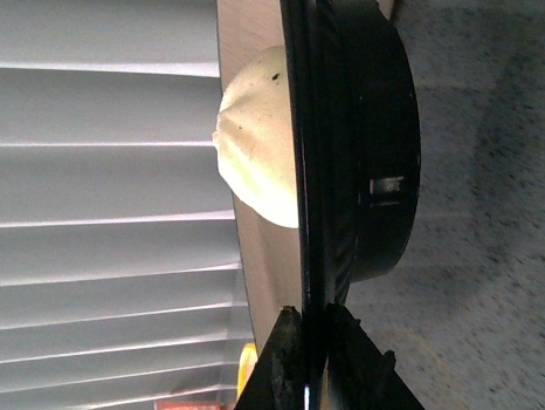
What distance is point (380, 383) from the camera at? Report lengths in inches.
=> about 2.9 inches
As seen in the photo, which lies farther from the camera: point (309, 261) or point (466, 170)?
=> point (466, 170)
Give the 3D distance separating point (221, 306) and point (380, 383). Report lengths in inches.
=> about 37.4 inches
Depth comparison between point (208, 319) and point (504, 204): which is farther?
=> point (208, 319)
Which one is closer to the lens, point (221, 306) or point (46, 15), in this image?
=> point (46, 15)
